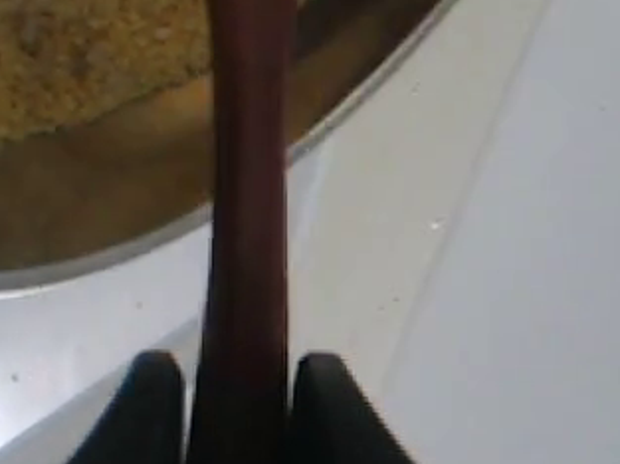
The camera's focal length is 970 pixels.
* **camera range to the spot at 88,110 (cm):** 14
* **the metal bowl seen at 8,242 observed depth (cm):** 12
* **farther from viewpoint the spot at 313,26 vs the wooden spoon seen at 246,88:** spot at 313,26
* **the spot at 411,349 distance from lens (cm):** 63
* **measured distance the spot at 313,26 to the wooden spoon seen at 246,88 (cm):** 6
* **less depth (the spot at 450,375 vs the spot at 135,443):** spot at 135,443
